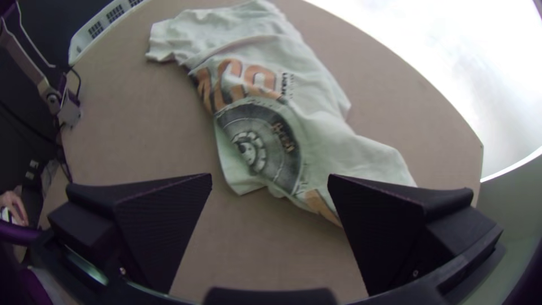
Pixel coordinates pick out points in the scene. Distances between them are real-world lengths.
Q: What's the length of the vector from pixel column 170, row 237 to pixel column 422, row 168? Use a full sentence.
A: The distance from pixel column 170, row 237 to pixel column 422, row 168 is 39.4 cm.
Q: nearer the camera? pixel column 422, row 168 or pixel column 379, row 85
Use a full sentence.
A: Pixel column 422, row 168 and pixel column 379, row 85 differ in depth, and the closer of them is pixel column 422, row 168.
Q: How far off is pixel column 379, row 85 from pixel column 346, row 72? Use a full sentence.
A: In the real scene, pixel column 346, row 72 and pixel column 379, row 85 are separated by 7.7 cm, point to point.
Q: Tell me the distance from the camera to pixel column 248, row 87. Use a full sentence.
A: Pixel column 248, row 87 is at a depth of 26.9 cm.
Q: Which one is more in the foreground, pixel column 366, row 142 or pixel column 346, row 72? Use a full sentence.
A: When pixel column 366, row 142 and pixel column 346, row 72 are compared by distance to the camera, the closer is pixel column 366, row 142.
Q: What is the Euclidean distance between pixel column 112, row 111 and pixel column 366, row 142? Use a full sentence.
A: The distance from pixel column 112, row 111 to pixel column 366, row 142 is 47.7 cm.
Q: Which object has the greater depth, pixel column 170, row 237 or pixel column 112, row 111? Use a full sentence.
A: Comparing pixel column 170, row 237 with pixel column 112, row 111, the object at greater depth is pixel column 112, row 111.
